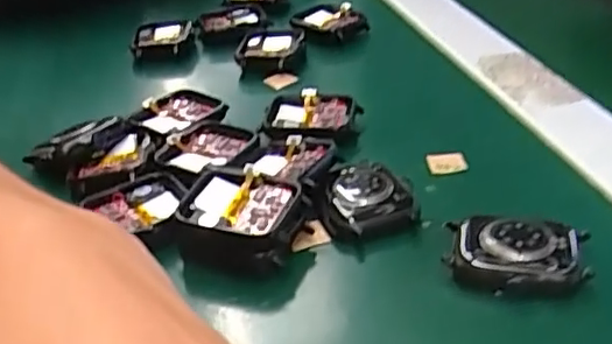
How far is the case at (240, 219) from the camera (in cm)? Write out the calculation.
Edge pixels: (175, 219), (306, 219)
True size ≈ 5.0 cm
Apparent size = 306 - 175 = 131 px
Focal length ≈ 690 px
Distance = focal length · true size / apparent size = 690 · 5.0 / 131 = 26.3 cm
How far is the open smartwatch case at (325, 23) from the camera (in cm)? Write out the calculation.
Edge pixels: (291, 26), (366, 18)
True size ≈ 4.7 cm
Apparent size = √((366 - 291)² + (26 - 18)²) = 75 px
Distance = focal length · true size / apparent size = 690 · 4.7 / 75 = 43.2 cm
